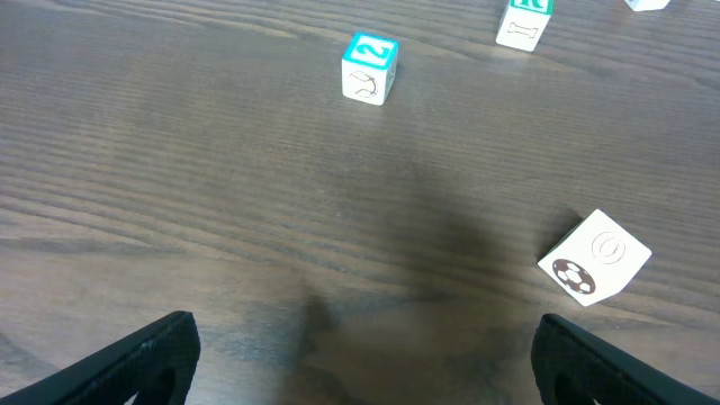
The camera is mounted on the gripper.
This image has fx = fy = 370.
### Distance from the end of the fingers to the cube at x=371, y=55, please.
179 mm

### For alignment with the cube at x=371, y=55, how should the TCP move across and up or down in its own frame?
6 mm to the right, 55 mm up

